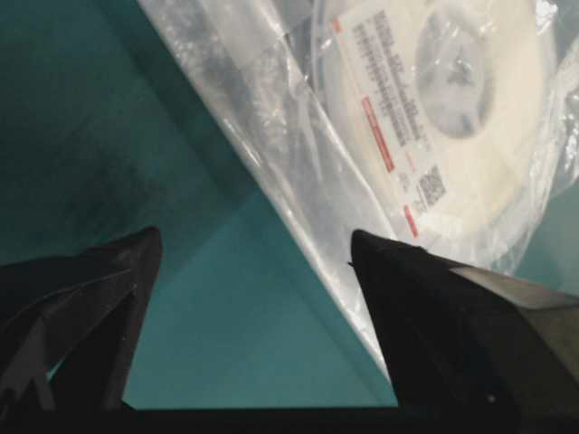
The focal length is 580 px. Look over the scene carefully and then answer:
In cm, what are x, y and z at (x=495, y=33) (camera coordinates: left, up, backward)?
(-9.4, 7.8, -24.8)

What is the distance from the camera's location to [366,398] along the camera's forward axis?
9.09 inches

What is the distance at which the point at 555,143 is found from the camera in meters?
0.284

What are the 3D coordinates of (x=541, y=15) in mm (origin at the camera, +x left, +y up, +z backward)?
(-123, 92, -267)

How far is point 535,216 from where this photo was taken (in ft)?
0.925

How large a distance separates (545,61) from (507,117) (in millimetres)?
40

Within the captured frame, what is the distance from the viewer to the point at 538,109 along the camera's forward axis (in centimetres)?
27.1

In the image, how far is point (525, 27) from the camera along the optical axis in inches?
10.26

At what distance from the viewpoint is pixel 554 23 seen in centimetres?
27.4

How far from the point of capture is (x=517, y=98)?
0.260 m

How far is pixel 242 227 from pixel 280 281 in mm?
25

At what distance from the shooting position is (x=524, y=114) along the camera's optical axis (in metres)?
0.264

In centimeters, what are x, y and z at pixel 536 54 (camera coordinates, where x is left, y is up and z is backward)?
(-11.9, 7.4, -26.6)

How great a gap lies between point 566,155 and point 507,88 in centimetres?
6.4

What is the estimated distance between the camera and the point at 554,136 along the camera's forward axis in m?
0.283
